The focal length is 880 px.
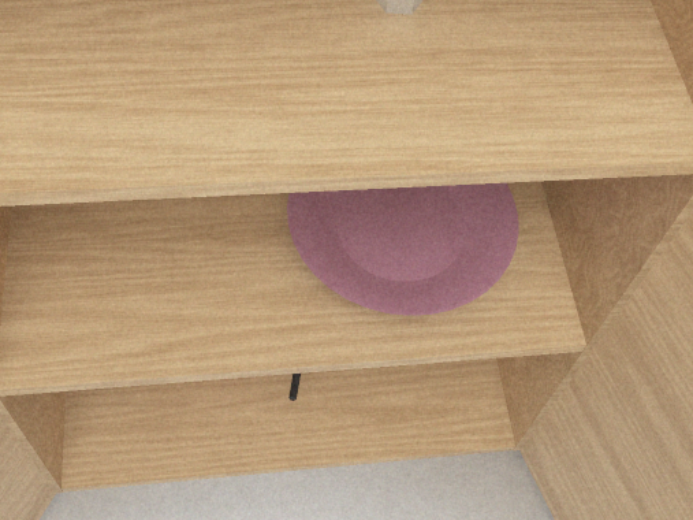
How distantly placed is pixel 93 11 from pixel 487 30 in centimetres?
21.9

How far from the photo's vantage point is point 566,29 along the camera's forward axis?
1.653ft

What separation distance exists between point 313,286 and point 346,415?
0.228 m

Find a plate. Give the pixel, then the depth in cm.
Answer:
[406,244], 68.1 cm

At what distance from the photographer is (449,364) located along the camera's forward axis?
34.72 inches

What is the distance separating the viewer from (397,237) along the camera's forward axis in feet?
2.244

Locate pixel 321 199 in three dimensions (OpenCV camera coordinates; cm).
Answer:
(-1.9, -4.8, 68.9)

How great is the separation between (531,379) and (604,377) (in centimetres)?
14.0

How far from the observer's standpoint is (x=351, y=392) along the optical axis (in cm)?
85.9

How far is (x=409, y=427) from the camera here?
84.4cm

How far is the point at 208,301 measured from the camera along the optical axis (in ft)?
2.123

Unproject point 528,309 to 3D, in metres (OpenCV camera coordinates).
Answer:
(0.138, 0.038, 0.663)

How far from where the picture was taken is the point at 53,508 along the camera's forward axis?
791 millimetres

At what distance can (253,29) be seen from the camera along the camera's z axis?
1.590 ft
